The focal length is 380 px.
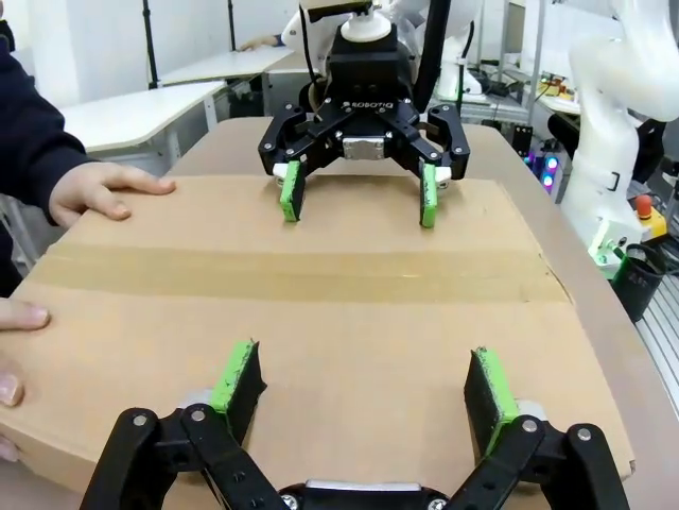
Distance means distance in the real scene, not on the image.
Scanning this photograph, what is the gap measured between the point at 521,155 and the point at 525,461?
172.9 centimetres

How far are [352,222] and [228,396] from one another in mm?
165

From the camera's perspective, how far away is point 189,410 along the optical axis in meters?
0.100

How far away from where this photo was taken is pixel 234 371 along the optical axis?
119 millimetres

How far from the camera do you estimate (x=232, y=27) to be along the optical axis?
6.744 ft

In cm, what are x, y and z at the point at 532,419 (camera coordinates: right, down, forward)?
(5.6, 4.6, 9.5)

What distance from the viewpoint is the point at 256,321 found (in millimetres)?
174

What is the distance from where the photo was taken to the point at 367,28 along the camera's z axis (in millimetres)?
243

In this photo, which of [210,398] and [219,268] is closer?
[210,398]

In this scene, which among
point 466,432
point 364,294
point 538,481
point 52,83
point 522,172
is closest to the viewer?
point 538,481

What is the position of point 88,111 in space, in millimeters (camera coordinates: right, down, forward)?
(-940, -559, 1149)

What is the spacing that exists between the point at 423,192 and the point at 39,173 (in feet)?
1.202

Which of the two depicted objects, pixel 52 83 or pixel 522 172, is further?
pixel 52 83

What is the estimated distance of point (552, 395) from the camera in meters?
0.132

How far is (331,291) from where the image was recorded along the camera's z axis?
0.650ft

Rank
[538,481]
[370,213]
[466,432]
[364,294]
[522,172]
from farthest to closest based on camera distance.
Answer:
[522,172] > [370,213] > [364,294] > [466,432] > [538,481]

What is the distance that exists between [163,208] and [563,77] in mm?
1845

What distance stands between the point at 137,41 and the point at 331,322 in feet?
7.160

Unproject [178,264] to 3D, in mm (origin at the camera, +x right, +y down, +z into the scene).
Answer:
(-97, 2, 218)

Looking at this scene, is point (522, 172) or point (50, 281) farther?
point (522, 172)

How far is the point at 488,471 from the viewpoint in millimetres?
77

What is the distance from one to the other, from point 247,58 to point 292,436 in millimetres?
2032

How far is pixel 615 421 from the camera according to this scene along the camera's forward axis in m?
0.117
